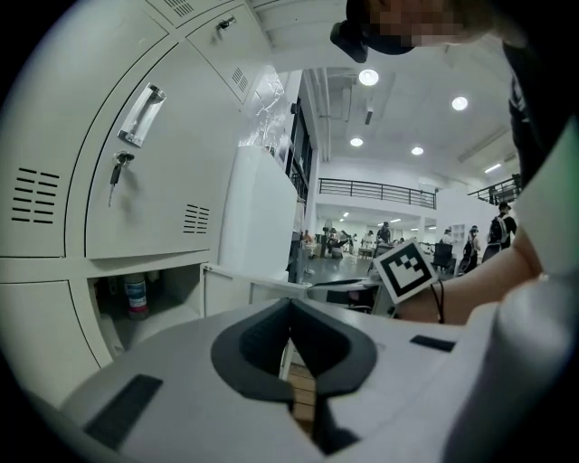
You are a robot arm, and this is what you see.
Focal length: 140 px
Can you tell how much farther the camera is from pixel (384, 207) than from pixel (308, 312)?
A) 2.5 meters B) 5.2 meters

B)

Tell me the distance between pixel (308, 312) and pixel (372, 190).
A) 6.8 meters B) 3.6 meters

A)

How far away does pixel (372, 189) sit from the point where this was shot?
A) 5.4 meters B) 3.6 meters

A)

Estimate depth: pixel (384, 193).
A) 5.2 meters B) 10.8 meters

A)

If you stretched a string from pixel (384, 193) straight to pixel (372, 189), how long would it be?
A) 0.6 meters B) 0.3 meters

A)

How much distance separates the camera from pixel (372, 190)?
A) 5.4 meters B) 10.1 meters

A)

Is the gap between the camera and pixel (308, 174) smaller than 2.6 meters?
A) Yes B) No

B)

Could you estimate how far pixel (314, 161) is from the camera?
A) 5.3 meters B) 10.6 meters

A)

